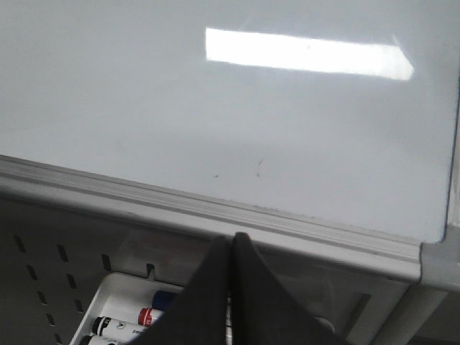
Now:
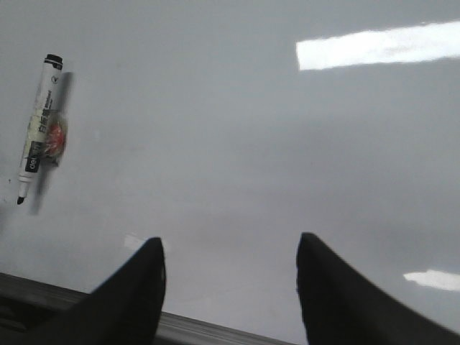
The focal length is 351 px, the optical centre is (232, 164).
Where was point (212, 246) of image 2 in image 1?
[51, 69]
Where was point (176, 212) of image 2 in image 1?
[6, 21]
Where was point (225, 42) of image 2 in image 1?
out of view
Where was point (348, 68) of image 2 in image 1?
out of view
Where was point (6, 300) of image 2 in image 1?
out of view
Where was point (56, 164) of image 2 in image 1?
out of view
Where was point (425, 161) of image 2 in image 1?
out of view
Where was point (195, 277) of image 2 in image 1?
[20, 107]
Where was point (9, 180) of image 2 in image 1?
out of view
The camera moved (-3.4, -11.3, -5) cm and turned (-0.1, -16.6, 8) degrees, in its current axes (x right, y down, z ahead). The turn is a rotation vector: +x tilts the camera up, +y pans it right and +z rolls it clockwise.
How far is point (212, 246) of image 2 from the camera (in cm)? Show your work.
Match in image 1: (51, 69)
Lens distortion: small
With the camera's turn undone = (51, 69) rotated by (0.1, 16.6, -8) degrees = (156, 95)
Shift in y = 95 - 246 = -151 px
Pixels from centre = 95 - 164 = -69 px
Depth = (focal length * move down - pixels from centre * move ahead) / shift = (351 * (-11.3) - (-69) * (-5)) / (-151) = (-3966.3 - 345) / (-151) = -4311.3 / (-151) = 28.6 cm
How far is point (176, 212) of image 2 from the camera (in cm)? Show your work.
Match in image 1: (6, 21)
Lens distortion: small
With the camera's turn undone = (6, 21) rotated by (0.1, 16.6, -8) degrees = (115, 61)
Shift in y = 61 - 212 = -151 px
Pixels from centre = 61 - 164 = -103 px
Depth = (focal length * move down - pixels from centre * move ahead) / shift = (351 * (-11.3) - (-103) * (-5)) / (-151) = (-3966.3 - 515) / (-151) = -4481.3 / (-151) = 29.7 cm
